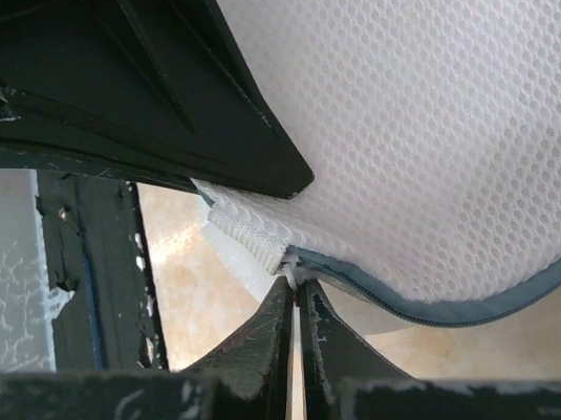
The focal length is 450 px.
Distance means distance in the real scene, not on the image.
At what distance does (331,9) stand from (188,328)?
0.219m

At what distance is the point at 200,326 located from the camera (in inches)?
11.40

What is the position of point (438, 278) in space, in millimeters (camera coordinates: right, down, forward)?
(47, 20, 132)

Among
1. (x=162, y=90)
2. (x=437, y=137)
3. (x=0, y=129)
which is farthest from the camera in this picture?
(x=437, y=137)

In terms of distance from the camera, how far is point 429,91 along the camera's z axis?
145 millimetres

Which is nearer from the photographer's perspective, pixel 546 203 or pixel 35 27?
pixel 35 27

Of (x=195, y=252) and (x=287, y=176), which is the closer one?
(x=287, y=176)

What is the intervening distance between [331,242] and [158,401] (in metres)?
0.097

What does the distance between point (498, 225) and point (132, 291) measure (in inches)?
10.45

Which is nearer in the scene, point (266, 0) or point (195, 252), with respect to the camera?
point (266, 0)

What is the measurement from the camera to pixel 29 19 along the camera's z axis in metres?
0.110

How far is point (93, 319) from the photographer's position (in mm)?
347

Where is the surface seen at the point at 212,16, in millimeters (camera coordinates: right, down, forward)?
(-18, -53, 126)

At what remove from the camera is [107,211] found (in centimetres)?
35.7

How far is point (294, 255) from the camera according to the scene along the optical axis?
124 mm

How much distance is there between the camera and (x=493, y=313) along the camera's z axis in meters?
0.130

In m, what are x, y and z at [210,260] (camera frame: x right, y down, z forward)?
(-0.044, 0.032, 0.291)

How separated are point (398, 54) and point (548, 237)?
74 mm

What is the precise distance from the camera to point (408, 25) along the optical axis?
0.486 feet

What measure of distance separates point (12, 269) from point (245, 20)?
38.3 centimetres

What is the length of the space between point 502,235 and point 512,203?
10 millimetres

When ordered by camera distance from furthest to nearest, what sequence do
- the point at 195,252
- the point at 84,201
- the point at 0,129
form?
the point at 84,201, the point at 195,252, the point at 0,129

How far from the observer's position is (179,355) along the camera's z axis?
0.975 feet
